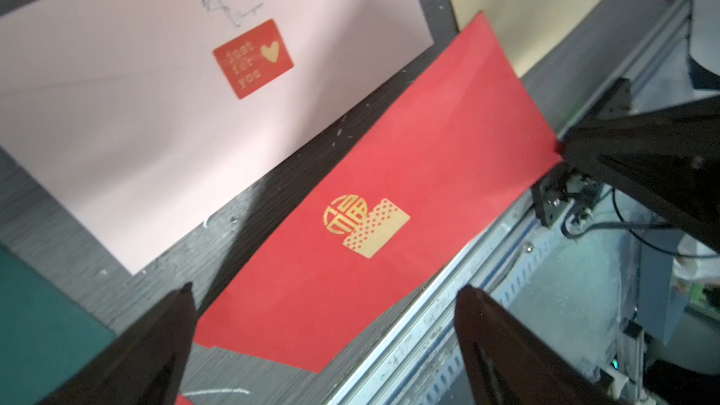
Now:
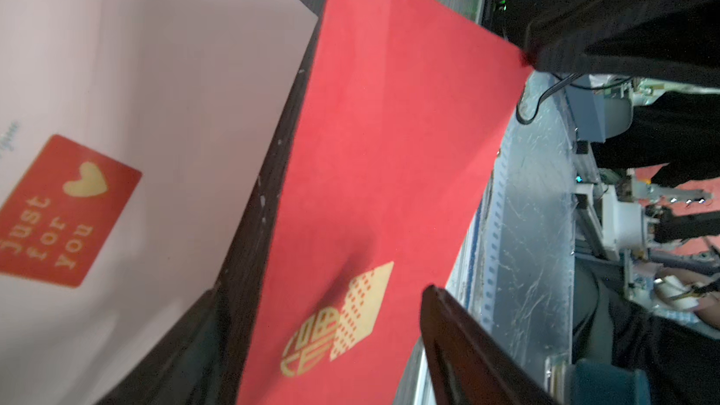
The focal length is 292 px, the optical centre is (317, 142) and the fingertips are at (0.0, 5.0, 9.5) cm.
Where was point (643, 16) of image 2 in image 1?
[640, 148]
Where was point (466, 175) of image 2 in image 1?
[485, 202]
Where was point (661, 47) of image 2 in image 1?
[650, 177]
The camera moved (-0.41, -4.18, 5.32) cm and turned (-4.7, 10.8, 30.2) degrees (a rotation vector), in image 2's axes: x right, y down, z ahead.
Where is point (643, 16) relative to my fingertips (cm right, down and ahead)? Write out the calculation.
In image 1: (640, 148)
Lens distortion: small
Corrected for the turn = (640, 148) rotated by (4.7, -10.8, -30.2) degrees = (506, -3)
Shift in x = 506 - 643 = -137 px
Pixels from centre = 506 - 317 = 189 px
Depth = (focal length * move right - pixels from centre * move ahead) / shift = (292 * (-0.41) - 189 * 5.32) / (-137) = (-119.72 - 1005.48) / (-137) = -1125.2 / (-137) = 8.2 cm
Right of the camera: about 9.1 cm
Down from the camera: about -3.4 cm
From the fingertips = (right, down, depth) - fingertips = (9.1, -3.4, 8.2) - (0.0, 5.0, 9.5) = (9.1, -8.4, -1.3) cm
Between the fingers? no
